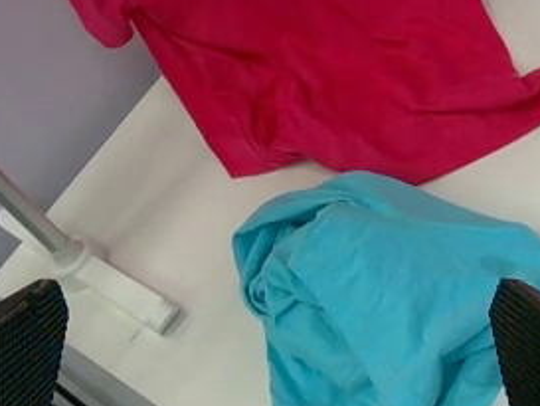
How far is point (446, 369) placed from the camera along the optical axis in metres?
0.506

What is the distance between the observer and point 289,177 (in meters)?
0.765

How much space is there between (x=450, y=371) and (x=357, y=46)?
0.394 m

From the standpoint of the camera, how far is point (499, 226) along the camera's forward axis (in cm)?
55.6

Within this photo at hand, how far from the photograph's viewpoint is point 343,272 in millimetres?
546

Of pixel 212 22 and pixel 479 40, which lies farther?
pixel 212 22

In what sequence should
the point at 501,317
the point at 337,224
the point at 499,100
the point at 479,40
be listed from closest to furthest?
the point at 501,317 → the point at 337,224 → the point at 499,100 → the point at 479,40

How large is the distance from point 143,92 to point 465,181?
0.547 metres

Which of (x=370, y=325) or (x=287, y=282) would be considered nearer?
(x=370, y=325)

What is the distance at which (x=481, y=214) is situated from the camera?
0.594m

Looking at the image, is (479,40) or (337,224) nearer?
(337,224)

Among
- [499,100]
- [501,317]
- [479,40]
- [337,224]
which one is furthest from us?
[479,40]

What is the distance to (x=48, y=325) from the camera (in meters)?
0.141

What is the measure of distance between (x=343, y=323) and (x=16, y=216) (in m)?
0.392

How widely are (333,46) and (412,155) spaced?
0.593ft

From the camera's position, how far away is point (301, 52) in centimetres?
81.2

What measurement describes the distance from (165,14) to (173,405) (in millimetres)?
406

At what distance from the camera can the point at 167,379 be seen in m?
0.683

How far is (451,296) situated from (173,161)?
1.476 ft

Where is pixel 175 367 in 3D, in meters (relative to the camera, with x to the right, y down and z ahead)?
(-0.083, 0.145, 0.686)

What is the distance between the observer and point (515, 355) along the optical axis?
13.7cm

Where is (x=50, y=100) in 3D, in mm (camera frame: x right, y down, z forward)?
(-275, -129, 975)

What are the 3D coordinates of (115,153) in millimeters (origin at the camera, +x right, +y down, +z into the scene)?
(-191, -61, 964)
